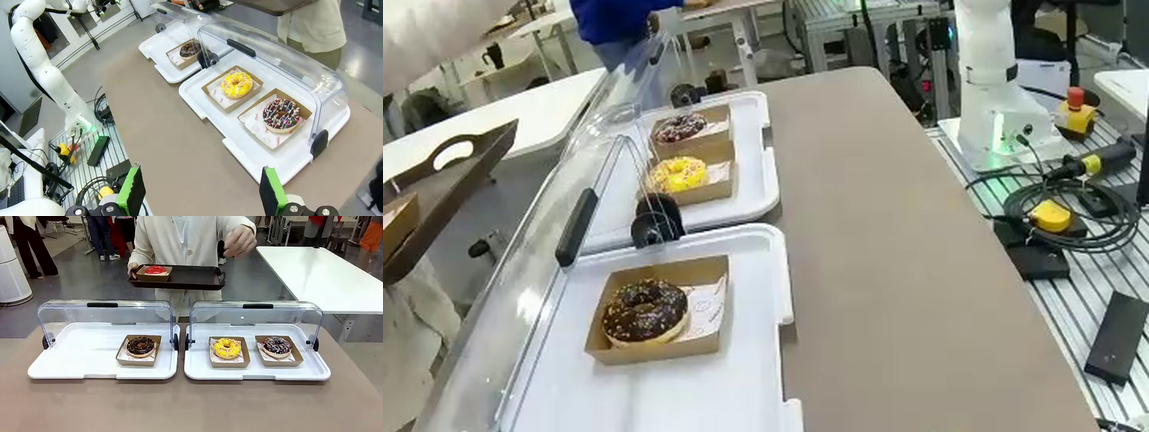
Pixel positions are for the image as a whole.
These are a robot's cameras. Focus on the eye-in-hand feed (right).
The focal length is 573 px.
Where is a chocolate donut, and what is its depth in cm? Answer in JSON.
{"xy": [644, 310], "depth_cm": 58.7}
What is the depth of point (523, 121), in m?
1.446
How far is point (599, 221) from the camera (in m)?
0.816
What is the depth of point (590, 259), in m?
0.705
